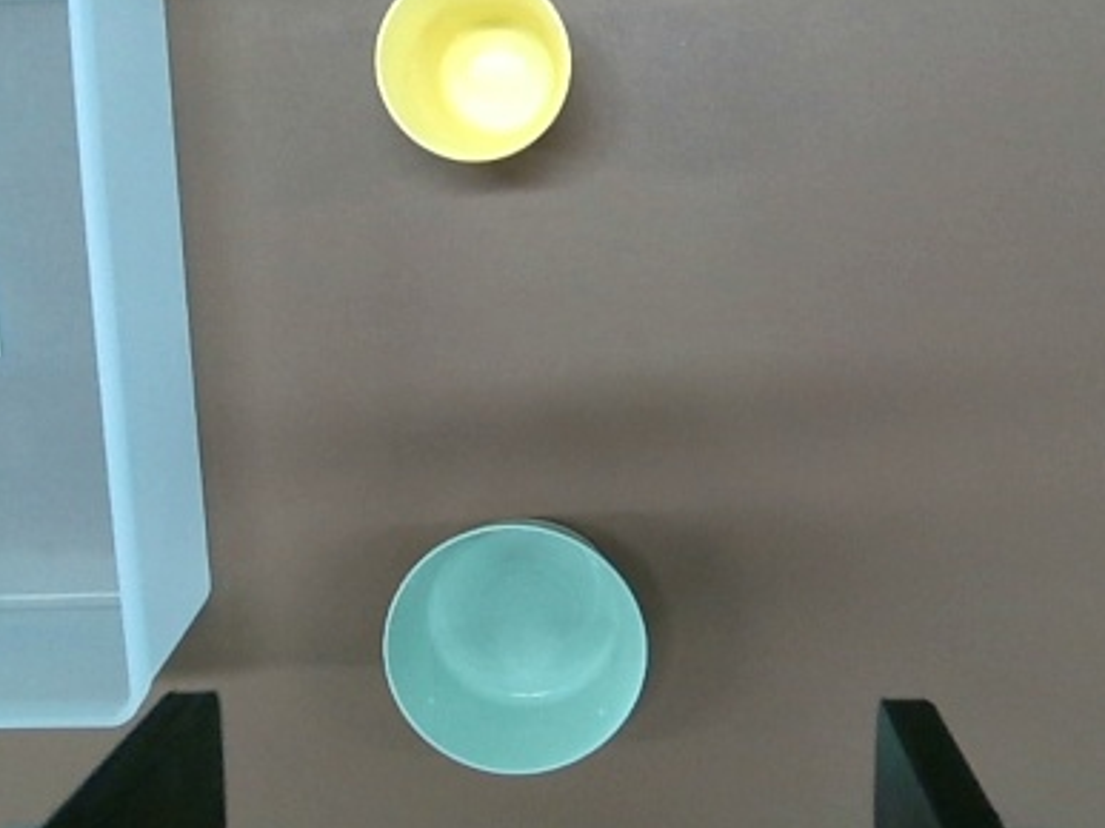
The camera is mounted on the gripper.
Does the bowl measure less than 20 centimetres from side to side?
Yes
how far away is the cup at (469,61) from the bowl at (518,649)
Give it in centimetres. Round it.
29 centimetres
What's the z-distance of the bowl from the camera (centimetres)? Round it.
55 centimetres
